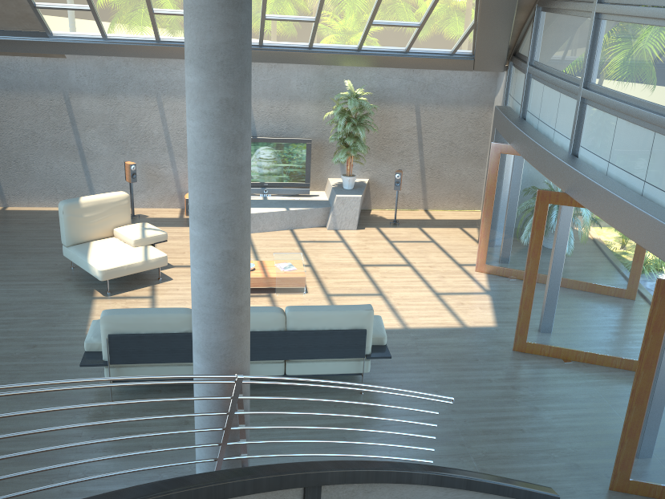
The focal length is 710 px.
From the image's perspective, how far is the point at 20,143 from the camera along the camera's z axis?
12224 mm

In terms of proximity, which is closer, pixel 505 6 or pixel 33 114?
pixel 505 6

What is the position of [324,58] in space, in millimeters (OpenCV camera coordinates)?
(-125, -3025, 11313)

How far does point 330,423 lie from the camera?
6.82 m

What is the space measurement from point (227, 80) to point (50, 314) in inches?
226

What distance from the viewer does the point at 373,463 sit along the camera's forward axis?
12.1ft

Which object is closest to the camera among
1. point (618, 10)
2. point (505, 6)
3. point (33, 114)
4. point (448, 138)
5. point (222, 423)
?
point (222, 423)

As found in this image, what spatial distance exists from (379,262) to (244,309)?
642 centimetres

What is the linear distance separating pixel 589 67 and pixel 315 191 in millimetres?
6336

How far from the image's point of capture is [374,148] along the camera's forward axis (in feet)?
42.8

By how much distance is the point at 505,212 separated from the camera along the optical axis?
1028 cm

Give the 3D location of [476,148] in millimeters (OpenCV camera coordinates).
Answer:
(2709, -1887, 13308)

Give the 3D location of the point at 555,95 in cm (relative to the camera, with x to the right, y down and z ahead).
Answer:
(279, -192, 885)

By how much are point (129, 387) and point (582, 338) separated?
16.5 feet

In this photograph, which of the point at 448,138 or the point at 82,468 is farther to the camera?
the point at 448,138

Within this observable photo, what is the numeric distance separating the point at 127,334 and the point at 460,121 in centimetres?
825

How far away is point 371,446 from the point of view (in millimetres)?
6498

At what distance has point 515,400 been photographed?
7337 mm

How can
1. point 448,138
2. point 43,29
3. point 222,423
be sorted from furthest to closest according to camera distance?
point 448,138, point 43,29, point 222,423

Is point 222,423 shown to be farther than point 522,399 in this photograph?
No

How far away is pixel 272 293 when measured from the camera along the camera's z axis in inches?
378

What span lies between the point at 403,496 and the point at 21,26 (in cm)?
929

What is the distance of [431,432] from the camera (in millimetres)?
6739
